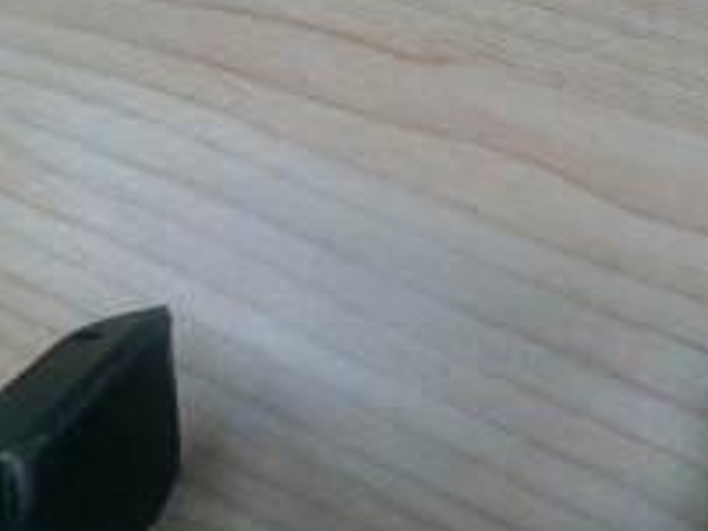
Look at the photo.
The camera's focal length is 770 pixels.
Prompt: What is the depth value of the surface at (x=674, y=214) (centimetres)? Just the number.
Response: 11.3

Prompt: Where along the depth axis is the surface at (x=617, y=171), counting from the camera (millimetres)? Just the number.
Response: 118

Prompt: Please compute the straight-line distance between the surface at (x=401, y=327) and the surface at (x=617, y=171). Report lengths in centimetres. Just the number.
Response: 4.2

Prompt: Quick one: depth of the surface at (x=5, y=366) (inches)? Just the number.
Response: 4.2

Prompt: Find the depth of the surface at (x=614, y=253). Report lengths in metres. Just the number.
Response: 0.111

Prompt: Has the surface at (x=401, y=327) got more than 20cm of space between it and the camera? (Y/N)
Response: N

